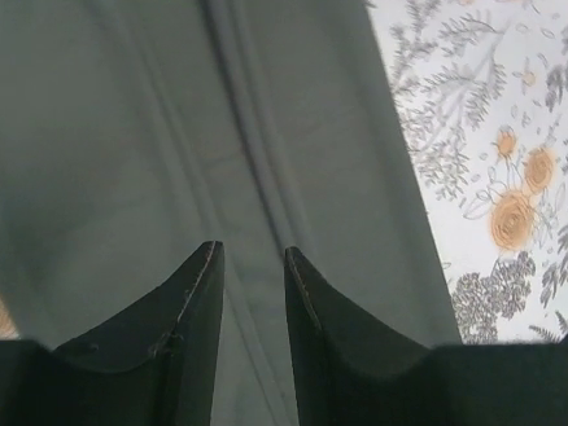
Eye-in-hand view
left or right for the grey cloth at (x=174, y=73) left
What's the z-distance of the grey cloth at (x=174, y=73) from the camera, in centimetres? Just the number. 25.0
